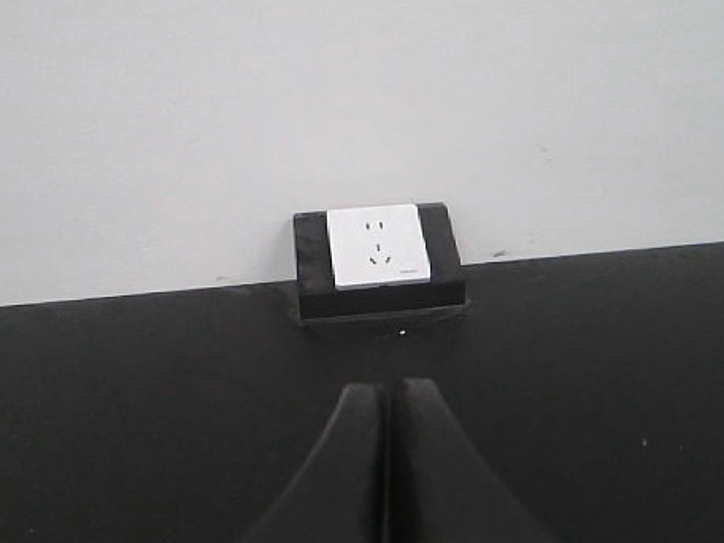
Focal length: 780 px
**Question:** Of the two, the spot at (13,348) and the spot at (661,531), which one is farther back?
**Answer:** The spot at (13,348)

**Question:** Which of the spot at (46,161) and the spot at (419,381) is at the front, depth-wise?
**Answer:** The spot at (419,381)

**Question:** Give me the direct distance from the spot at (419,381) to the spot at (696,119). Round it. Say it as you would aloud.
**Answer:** Sixteen inches

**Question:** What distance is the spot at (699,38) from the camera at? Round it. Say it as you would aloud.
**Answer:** Twenty-eight inches

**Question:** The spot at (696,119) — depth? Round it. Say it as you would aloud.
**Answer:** Twenty-nine inches

